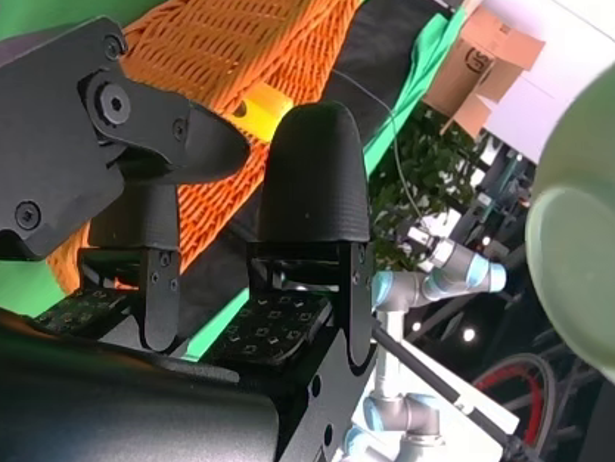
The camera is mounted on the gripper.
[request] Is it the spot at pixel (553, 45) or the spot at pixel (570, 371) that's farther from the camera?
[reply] the spot at pixel (570, 371)
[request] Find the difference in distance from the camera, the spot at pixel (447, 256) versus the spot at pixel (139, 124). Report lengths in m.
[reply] 1.24 m
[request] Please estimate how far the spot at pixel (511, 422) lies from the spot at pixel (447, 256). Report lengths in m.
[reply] 1.00 m
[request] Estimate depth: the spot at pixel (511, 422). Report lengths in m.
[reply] 2.02 m
